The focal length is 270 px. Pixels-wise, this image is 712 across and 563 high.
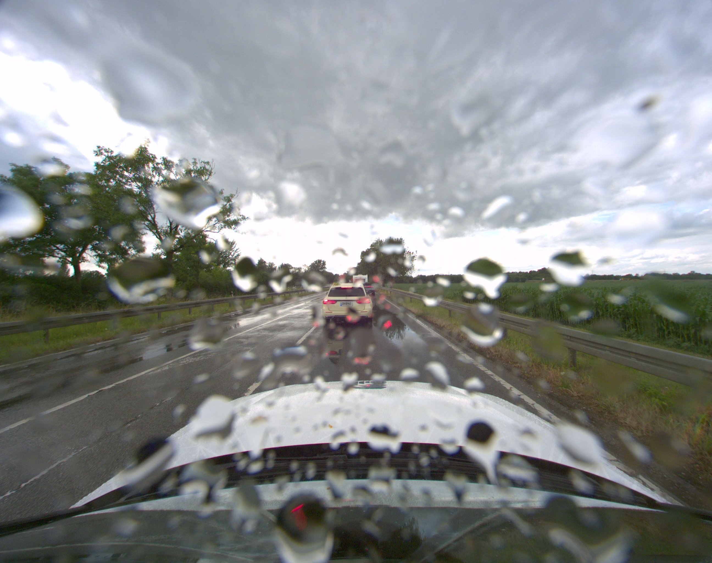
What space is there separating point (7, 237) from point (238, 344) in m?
31.2

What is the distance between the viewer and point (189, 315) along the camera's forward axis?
1319 centimetres

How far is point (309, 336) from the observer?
7513mm

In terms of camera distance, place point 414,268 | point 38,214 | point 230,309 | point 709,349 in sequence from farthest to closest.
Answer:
point 414,268 → point 38,214 → point 230,309 → point 709,349

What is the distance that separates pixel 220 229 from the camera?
21.3 metres

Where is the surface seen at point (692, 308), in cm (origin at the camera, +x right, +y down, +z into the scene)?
(1125, 94, 904)

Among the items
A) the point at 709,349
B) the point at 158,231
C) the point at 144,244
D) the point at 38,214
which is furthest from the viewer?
the point at 144,244

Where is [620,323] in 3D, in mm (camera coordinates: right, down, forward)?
(10686, 1774, 10982)

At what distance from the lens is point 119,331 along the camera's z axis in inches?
336

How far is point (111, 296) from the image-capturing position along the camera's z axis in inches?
1043

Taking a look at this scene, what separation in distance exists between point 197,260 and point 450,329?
36.8 metres

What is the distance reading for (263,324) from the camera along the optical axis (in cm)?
1010

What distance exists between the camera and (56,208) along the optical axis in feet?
64.7

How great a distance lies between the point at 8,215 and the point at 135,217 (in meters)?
11.5

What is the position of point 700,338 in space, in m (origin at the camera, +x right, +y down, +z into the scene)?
(10.88, 1.84, 8.54)

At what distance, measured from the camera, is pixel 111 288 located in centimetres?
2645

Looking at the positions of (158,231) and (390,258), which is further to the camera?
(390,258)

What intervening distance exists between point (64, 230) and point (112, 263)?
364cm

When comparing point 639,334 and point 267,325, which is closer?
point 267,325

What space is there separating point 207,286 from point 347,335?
38145 mm

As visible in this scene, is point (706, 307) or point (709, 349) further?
point (706, 307)

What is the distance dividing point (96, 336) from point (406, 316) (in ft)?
36.0

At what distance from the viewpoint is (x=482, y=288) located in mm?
24312
